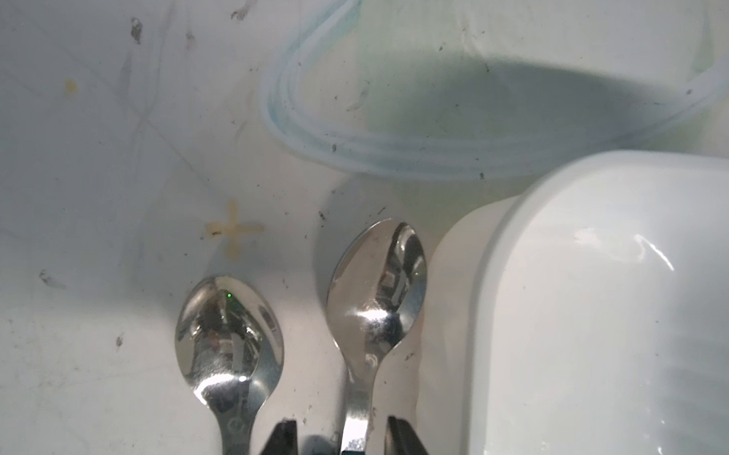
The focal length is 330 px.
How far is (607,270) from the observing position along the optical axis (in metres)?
0.18

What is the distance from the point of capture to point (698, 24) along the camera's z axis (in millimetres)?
192

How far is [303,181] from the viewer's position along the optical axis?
0.15 metres

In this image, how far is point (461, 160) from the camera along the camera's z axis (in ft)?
0.54

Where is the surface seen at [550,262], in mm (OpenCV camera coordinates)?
(91, 17, 171)

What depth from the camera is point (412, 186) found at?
0.16m

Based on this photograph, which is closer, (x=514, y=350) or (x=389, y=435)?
(x=389, y=435)

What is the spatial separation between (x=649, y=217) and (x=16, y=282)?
28.6 centimetres

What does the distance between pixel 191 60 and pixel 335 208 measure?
3.30 inches

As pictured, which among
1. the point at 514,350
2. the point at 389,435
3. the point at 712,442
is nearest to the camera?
the point at 389,435

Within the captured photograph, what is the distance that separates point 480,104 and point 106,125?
0.542 feet

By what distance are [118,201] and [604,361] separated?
0.785 ft

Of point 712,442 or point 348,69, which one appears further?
point 712,442

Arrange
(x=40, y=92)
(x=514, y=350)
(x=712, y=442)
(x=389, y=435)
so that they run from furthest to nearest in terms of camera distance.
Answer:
(x=712, y=442) → (x=514, y=350) → (x=40, y=92) → (x=389, y=435)

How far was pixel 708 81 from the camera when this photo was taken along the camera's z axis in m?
0.19

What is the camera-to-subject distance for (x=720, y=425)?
0.621 feet

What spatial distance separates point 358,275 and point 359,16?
0.11 m

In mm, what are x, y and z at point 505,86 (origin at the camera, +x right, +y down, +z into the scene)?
(67, -63, 168)

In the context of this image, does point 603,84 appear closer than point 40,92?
No

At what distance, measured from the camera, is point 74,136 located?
0.13 m

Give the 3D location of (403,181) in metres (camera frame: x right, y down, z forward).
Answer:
(0.017, -0.020, 0.157)

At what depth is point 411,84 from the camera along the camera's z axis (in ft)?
0.52

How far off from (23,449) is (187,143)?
13.5 cm
